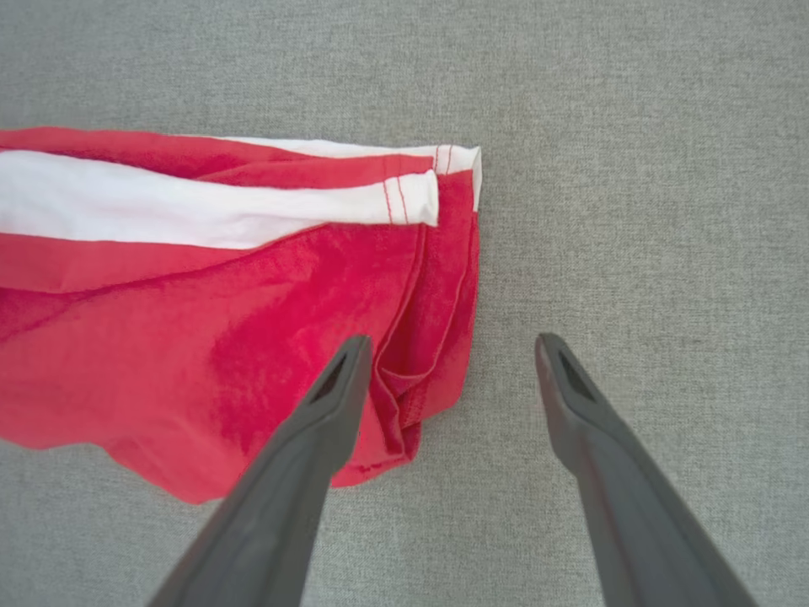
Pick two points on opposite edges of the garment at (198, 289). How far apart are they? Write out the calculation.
Physical span: about 13.5 cm
Endpoints: (189, 501), (205, 138)
Apparent span = sqrt((205 - 189)^2 + (501 - 138)^2) = 363 px
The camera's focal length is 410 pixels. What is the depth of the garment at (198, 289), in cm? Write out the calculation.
Depth = focal length * physical span / apparent span = 410 * 13.5 / 363 = 15.2 cm
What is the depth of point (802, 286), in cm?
15.9
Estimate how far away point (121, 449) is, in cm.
14.7
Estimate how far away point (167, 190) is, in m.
0.135
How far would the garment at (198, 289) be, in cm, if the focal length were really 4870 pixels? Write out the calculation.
Depth = focal length * physical span / apparent span = 4870 * 13.5 / 363 = 181.1 cm
